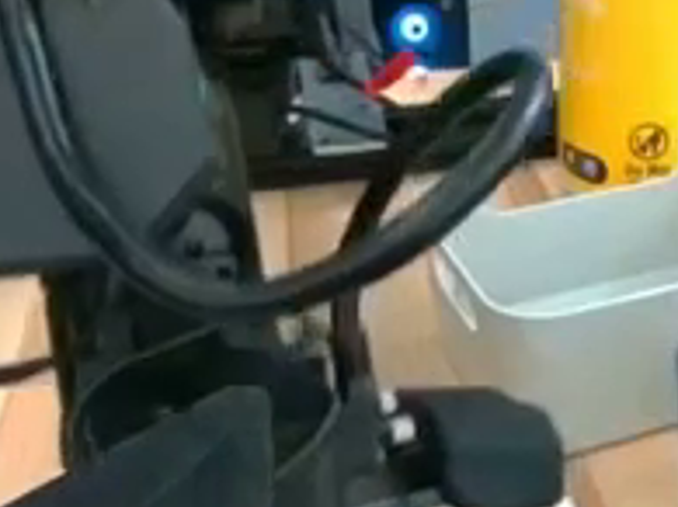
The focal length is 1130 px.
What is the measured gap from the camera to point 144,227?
8.56 inches

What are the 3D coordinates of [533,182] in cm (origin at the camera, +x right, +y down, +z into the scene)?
(12.7, -4.6, 72.7)

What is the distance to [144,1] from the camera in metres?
0.222

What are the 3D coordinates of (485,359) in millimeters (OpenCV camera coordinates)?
(65, 46, 494)

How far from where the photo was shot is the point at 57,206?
217mm

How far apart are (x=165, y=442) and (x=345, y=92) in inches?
28.66

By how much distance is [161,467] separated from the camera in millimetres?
90

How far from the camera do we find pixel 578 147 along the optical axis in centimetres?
67.0

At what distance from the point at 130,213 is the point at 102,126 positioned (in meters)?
0.017

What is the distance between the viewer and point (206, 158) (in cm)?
22.0

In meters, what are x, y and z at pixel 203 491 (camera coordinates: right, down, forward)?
(-0.010, 0.019, 0.092)

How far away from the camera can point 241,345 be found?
0.272 metres

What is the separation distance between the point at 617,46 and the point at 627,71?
0.015 meters

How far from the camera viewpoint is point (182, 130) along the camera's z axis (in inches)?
8.64

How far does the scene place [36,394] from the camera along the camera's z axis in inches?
23.08
